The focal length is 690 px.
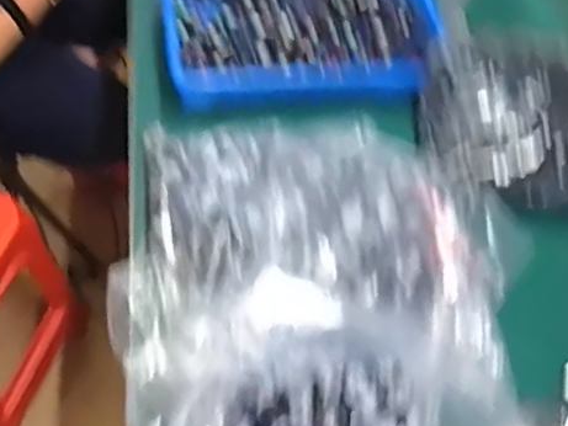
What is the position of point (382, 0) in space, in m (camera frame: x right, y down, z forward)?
(0.130, -0.284, 0.941)

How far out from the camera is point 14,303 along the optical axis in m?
1.411

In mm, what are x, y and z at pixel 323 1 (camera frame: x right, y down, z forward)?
(52, -289, 954)

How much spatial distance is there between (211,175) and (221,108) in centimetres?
14.2

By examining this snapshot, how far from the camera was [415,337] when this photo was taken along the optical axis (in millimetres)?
664

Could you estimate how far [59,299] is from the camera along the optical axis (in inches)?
51.91

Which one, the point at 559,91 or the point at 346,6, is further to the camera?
the point at 346,6

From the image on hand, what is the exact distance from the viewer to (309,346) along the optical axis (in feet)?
2.059

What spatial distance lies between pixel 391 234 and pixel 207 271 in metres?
0.193

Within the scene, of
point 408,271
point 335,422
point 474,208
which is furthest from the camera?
point 474,208

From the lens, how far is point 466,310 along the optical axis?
68.6 cm

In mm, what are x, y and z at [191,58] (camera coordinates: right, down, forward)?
(-124, -206, 910)

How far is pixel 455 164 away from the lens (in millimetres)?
830

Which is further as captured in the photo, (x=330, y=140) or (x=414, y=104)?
(x=414, y=104)

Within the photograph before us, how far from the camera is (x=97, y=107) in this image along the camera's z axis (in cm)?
150.5

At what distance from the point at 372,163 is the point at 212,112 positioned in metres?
0.216

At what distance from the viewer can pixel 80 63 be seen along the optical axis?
4.673ft

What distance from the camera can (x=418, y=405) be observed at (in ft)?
2.126

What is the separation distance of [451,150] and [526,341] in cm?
25.0

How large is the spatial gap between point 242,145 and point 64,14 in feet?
2.466

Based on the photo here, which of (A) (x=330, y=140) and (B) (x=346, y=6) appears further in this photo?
(B) (x=346, y=6)

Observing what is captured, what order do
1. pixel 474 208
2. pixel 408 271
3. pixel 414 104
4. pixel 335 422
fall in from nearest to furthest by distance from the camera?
pixel 335 422
pixel 408 271
pixel 474 208
pixel 414 104

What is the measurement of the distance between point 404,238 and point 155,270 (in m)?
0.262
